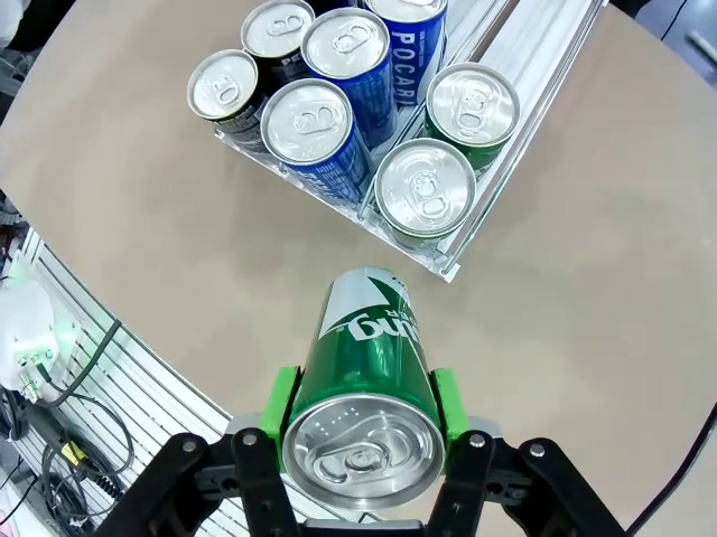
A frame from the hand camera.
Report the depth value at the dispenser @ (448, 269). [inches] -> ~12.5 inches.
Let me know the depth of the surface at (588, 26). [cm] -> ~31.2 centimetres.
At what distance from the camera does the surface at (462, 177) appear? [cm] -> ~19.8 centimetres.
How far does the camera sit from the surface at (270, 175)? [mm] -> ~357 millimetres.
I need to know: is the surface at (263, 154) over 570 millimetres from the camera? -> No.
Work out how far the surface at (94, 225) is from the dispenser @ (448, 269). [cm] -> ~38.0 centimetres.
